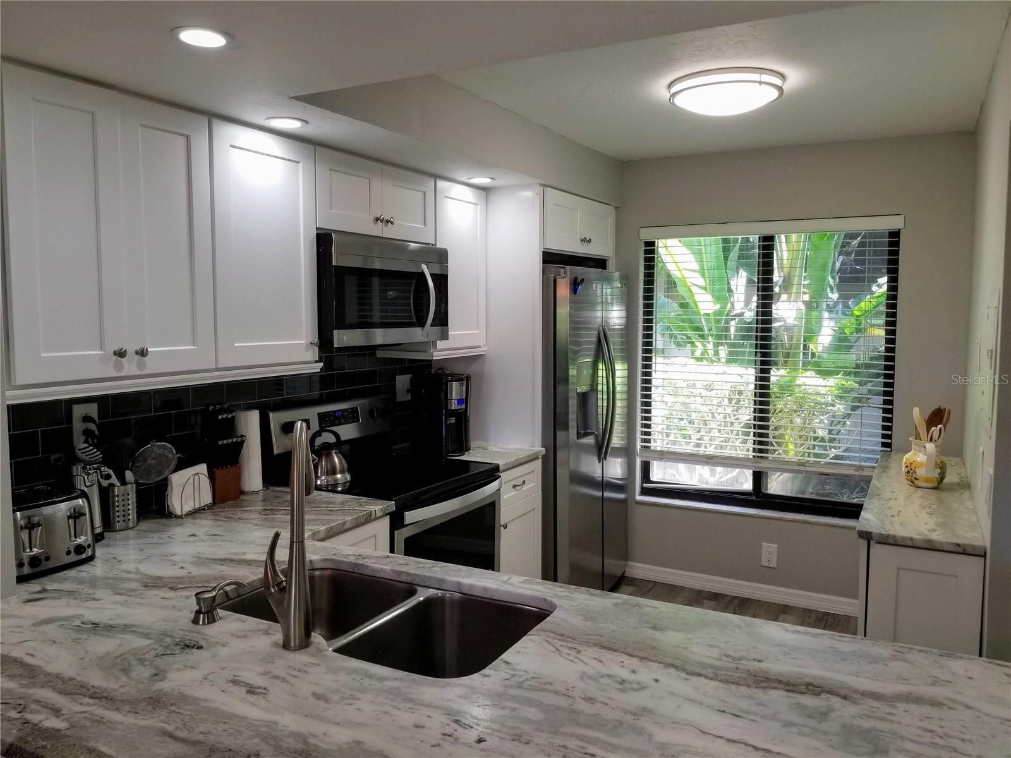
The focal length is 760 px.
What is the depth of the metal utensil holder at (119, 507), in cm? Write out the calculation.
Opposite edges: (121, 484), (121, 531)
Physical span ~ 14.4 cm
Span in pixels = 531 - 484 = 47 px
Depth = focal length * physical span / span in pixels = 760 * 14.4 / 47 = 232.9 cm
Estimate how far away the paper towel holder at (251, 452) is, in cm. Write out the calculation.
Opposite edges: (246, 410), (251, 493)
Physical span ~ 31.0 cm
Span in pixels = sqrt((251 - 246)**2 + (493 - 410)**2) = 83 px
Depth = focal length * physical span / span in pixels = 760 * 31.0 / 83 = 283.9 cm
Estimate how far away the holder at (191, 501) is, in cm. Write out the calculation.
Opposite edges: (181, 472), (181, 517)
Physical span ~ 15.2 cm
Span in pixels = 517 - 472 = 45 px
Depth = focal length * physical span / span in pixels = 760 * 15.2 / 45 = 256.7 cm
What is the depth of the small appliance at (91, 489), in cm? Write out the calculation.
Opposite edges: (89, 464), (96, 541)
Physical span ~ 22.4 cm
Span in pixels = sqrt((96 - 89)**2 + (541 - 464)**2) = 77 px
Depth = focal length * physical span / span in pixels = 760 * 22.4 / 77 = 221.1 cm
